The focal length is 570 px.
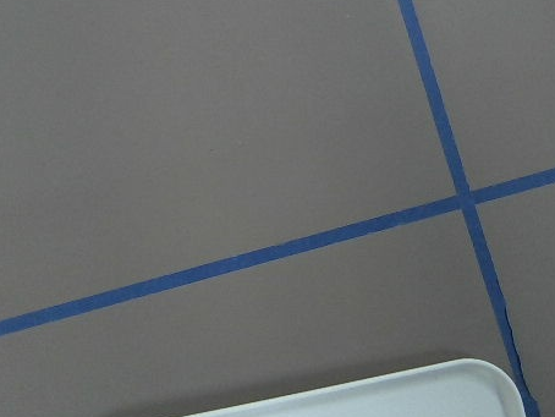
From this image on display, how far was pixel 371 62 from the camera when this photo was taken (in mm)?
406

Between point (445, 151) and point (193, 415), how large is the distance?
24.9 centimetres

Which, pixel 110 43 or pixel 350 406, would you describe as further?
pixel 110 43

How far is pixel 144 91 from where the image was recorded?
1.335 feet

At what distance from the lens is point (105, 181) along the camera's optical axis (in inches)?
15.84

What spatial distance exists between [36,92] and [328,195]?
0.726 ft

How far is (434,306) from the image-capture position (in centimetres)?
39.1

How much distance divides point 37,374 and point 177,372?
0.095m

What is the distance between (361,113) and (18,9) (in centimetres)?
26.0

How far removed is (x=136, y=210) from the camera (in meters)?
0.400

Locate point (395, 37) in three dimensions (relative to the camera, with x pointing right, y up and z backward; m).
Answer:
(0.085, 0.124, -0.407)

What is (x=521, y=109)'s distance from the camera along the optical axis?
0.401 m

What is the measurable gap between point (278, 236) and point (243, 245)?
0.025 metres

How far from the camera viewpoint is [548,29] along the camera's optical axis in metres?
0.405

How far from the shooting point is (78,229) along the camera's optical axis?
1.312ft

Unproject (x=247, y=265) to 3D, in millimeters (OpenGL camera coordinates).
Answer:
(-21, -40, -396)

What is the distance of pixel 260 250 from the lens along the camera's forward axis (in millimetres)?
397

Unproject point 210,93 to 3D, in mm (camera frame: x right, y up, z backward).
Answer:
(-48, 82, -406)

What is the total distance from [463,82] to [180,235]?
229 millimetres
